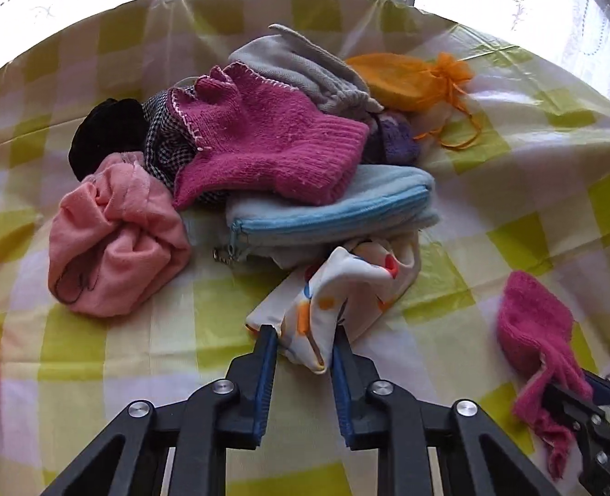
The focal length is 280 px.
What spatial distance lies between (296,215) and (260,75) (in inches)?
5.54

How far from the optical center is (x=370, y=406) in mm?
73

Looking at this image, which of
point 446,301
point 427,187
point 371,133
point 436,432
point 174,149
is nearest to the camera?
point 436,432

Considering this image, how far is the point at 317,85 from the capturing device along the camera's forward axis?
18.3 centimetres

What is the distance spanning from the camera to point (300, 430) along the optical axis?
10.9 centimetres

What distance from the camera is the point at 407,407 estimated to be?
0.067 meters

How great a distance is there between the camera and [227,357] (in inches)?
5.11

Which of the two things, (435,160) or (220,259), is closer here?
(220,259)

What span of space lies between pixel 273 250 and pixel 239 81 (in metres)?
0.143

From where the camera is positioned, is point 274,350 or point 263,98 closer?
point 274,350

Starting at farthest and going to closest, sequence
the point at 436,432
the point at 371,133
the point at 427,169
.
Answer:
the point at 427,169
the point at 371,133
the point at 436,432

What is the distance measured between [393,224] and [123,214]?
0.479 ft

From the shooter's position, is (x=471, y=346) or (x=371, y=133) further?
(x=371, y=133)

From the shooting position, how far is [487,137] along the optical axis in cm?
19.7

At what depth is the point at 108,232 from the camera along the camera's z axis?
5.34 inches

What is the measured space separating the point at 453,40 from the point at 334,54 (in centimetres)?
16.7

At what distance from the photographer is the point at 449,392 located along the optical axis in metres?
0.122

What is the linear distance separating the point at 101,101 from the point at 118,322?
236mm

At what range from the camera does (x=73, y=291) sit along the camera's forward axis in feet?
0.426

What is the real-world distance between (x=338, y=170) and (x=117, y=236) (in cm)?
13.0

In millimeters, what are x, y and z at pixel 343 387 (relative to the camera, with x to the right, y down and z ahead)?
(12, 44, 82)

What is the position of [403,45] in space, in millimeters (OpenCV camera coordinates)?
(124, -253, 269)

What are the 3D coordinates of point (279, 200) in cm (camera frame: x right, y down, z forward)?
(-1.2, -2.3, 13.7)
